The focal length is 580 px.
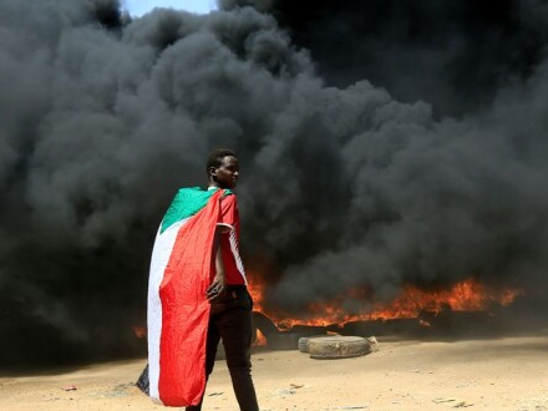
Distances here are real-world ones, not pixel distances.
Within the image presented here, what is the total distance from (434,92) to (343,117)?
302 centimetres

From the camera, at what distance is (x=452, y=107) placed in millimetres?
14515

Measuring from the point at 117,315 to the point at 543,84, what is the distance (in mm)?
10105

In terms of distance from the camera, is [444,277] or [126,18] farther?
[126,18]

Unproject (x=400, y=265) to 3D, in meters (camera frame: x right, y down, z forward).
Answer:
(2.41, 1.15, 11.11)

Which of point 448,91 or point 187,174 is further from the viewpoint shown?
point 448,91

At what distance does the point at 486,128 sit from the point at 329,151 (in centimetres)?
353

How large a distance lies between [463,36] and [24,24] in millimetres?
10045

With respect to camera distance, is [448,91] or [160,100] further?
[448,91]

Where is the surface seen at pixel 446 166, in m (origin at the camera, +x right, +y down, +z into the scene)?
(3.46, -0.79, 11.70)

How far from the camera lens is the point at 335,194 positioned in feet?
41.1

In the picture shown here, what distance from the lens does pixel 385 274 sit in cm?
1096

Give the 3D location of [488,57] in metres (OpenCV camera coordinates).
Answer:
(5.19, -3.57, 14.12)

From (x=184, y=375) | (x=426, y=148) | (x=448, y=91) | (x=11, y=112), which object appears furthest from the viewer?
(x=448, y=91)

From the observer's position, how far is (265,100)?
1238cm

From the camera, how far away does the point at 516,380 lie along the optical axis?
4.93 m

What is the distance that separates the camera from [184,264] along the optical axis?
273 centimetres

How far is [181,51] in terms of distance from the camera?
12.0 meters

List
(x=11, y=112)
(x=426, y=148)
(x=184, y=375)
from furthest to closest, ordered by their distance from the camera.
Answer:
(x=426, y=148), (x=11, y=112), (x=184, y=375)

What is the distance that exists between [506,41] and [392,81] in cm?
280

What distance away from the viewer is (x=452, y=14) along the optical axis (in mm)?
14492

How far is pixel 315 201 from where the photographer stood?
12453mm

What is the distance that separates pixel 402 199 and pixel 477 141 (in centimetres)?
223
